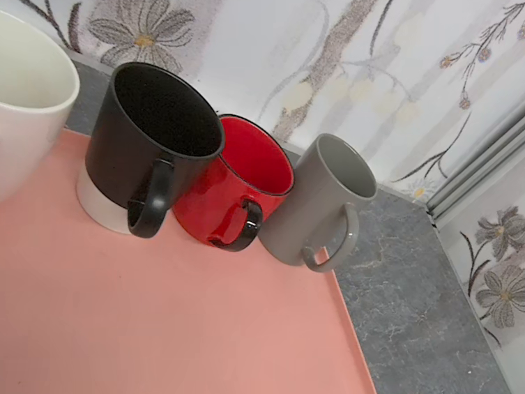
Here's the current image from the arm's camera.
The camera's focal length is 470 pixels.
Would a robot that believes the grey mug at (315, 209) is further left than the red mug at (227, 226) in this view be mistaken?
yes

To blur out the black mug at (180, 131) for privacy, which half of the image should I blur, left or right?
left

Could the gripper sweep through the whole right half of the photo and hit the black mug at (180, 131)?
no

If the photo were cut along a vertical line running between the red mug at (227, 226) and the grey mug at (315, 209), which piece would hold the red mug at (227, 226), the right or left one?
left

